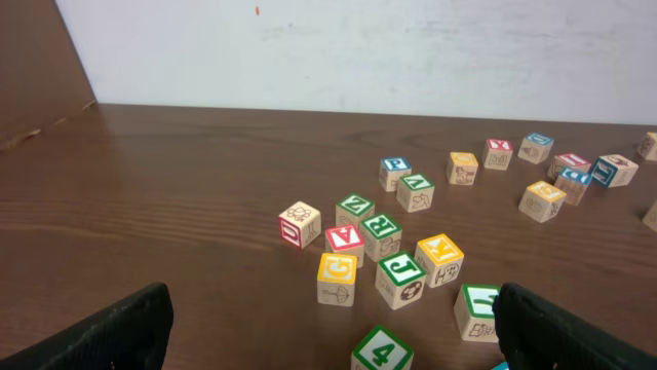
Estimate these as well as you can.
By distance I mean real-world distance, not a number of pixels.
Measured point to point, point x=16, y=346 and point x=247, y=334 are 17.1cm apart.
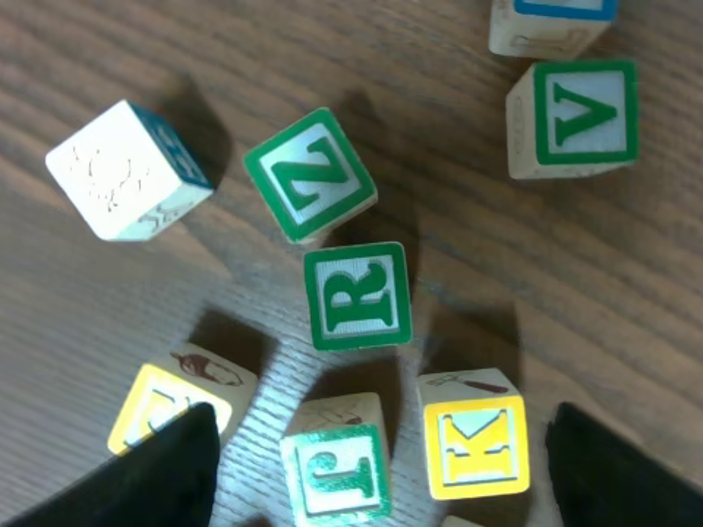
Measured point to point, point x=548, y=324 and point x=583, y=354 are 1.7cm apart.
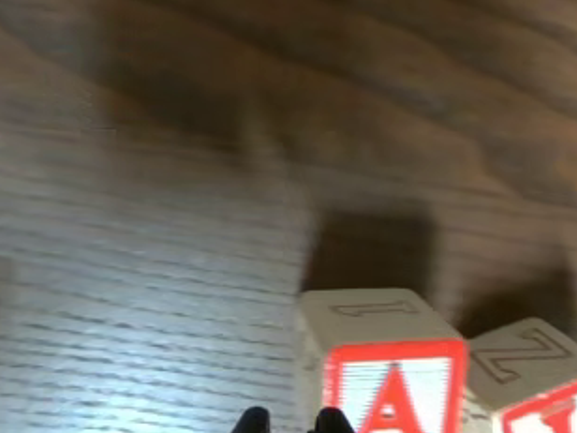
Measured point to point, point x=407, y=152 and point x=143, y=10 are 6.6cm apart.
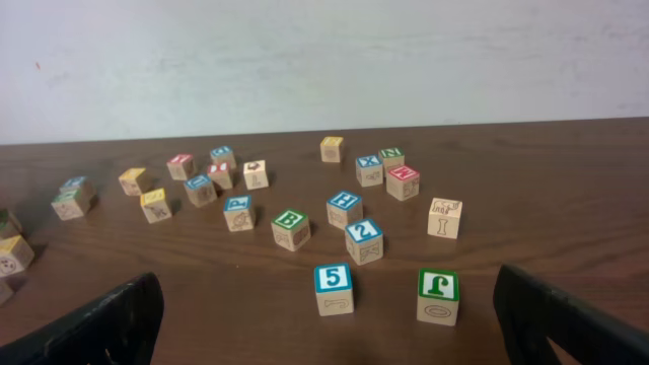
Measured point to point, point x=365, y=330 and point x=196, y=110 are 53.9cm apart.
